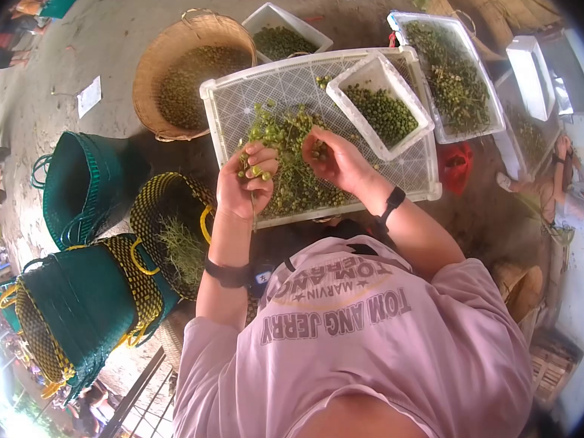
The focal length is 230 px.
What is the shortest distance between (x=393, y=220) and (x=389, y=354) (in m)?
0.227

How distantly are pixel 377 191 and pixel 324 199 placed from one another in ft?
1.646

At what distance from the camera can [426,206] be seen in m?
1.250

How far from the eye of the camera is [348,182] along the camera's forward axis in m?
0.373

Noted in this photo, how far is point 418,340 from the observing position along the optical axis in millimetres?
164

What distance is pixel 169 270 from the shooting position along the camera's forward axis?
114.5 centimetres

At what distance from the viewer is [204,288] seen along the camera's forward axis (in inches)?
14.24

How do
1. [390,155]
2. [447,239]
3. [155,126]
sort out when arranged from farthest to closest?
[155,126]
[390,155]
[447,239]

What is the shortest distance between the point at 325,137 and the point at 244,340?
0.305 metres

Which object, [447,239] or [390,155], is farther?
[390,155]

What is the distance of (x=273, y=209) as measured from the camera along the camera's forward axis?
87.3cm

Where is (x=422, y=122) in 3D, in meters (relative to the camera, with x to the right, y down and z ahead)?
(0.453, -0.339, 0.657)

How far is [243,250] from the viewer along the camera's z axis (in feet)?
1.204

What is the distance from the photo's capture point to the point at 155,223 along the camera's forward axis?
121.9 cm

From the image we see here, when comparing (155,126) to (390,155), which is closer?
(390,155)

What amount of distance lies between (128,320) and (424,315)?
1183mm

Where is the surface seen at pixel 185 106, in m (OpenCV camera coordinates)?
(-0.533, -0.580, 0.980)

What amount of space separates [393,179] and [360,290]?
27.91 inches

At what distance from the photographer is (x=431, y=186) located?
789mm

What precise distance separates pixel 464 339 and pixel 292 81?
875 mm

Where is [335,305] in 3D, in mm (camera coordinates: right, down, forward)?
(47, 93, 232)

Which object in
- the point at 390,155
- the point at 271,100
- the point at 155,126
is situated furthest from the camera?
the point at 155,126
